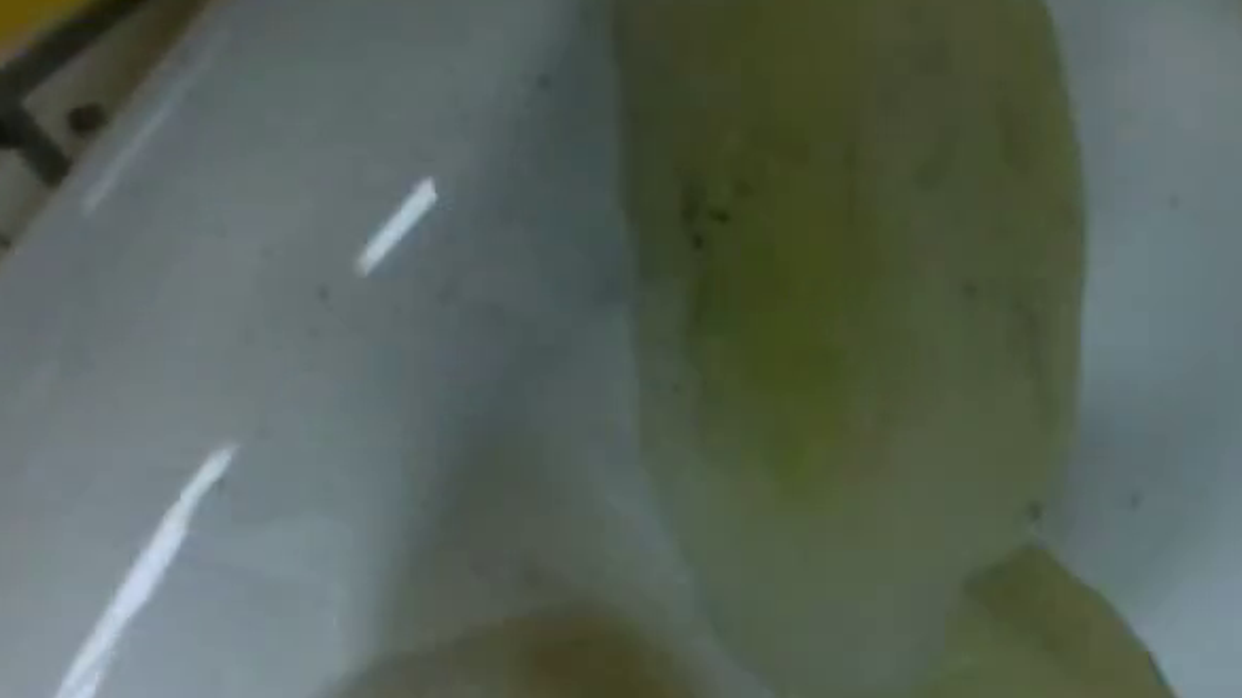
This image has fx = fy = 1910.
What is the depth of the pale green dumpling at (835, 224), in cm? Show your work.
Actual size ≈ 3.0 cm
Opposite edges: (635, 239), (1082, 206)
Apparent size = sqrt((1082 - 635)^2 + (239 - 206)^2) = 448 px
Depth = focal length * actual size / apparent size = 1910 * 3.0 / 448 = 12.8 cm
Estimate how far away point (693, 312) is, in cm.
12.6
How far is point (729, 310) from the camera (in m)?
0.12
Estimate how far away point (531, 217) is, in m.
0.14
